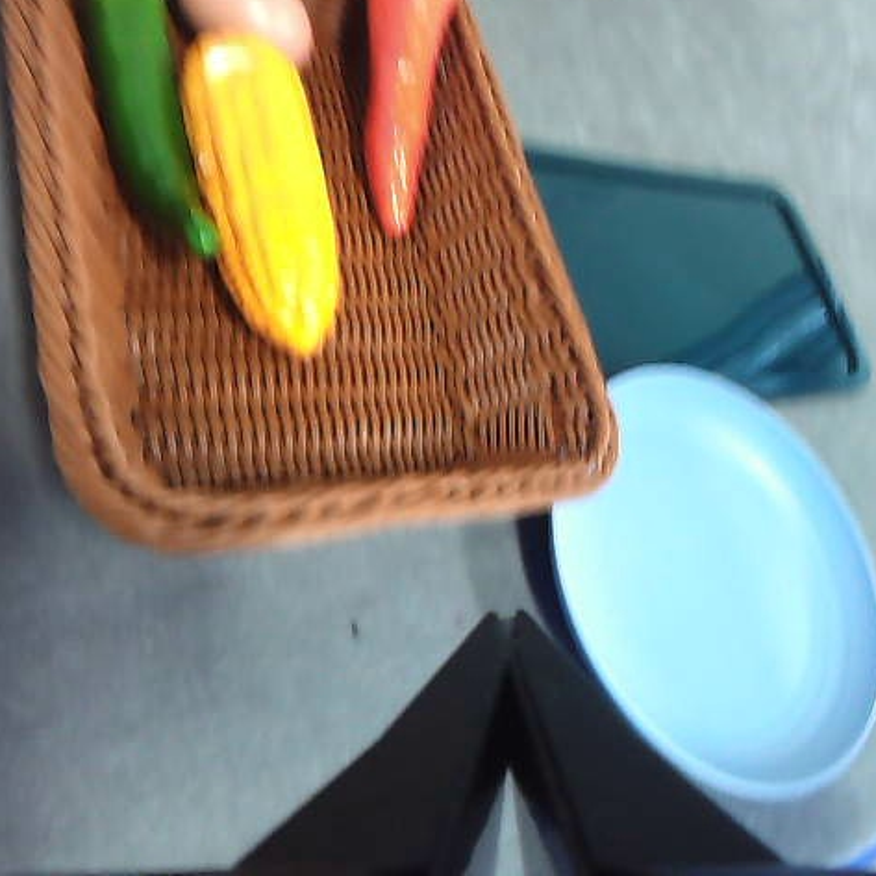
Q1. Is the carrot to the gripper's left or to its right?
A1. Easy: left.

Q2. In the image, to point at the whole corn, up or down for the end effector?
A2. In the picture, up.

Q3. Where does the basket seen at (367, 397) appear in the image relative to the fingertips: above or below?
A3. In the image, the basket seen at (367, 397) is above the fingertips.

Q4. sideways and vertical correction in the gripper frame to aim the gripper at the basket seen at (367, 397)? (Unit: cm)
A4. Move 5.9 cm to the left and 3.6 cm down.

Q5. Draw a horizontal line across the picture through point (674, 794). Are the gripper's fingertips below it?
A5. No.

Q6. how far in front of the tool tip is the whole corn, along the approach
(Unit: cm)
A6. That'd be 21.0 cm.

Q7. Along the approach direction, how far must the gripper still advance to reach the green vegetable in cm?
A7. Looks like 22.9 cm.

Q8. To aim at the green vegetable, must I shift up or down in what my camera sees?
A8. In the picture, up.

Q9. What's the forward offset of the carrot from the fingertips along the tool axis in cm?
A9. 29.8 cm from the fingertips.

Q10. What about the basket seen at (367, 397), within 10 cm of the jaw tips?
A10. no

